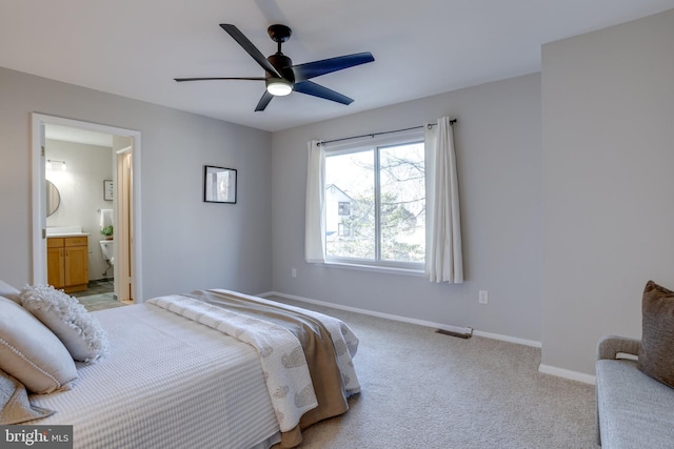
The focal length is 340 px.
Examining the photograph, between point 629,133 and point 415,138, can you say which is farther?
point 415,138

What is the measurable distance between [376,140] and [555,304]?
246cm

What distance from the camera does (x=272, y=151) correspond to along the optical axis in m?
5.02

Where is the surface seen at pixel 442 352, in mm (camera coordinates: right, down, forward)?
(906, 1100, 2879)

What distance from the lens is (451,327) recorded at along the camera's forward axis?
345 cm

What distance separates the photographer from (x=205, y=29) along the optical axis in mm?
2264

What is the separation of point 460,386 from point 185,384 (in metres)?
1.79

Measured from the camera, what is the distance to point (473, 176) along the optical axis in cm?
331

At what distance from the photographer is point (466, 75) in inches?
120

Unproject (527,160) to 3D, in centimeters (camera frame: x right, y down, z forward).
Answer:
(170, -58, 302)

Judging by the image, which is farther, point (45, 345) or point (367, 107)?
point (367, 107)

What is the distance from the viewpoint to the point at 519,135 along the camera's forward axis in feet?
10.0

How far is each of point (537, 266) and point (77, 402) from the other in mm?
3246

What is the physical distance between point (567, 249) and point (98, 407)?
278 centimetres

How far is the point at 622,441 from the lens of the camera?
1.12m

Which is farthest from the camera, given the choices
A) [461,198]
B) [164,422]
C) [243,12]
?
[461,198]

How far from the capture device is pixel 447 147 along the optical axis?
3.35 m

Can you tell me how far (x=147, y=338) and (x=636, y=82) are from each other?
3315 mm

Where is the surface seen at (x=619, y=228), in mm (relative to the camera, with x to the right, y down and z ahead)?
(1857, 28, 2209)

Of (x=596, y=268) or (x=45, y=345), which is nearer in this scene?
(x=45, y=345)

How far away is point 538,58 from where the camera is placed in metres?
2.71

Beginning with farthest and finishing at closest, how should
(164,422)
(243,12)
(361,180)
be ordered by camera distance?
(361,180) > (243,12) > (164,422)

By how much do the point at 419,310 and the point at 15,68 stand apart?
4.33 meters
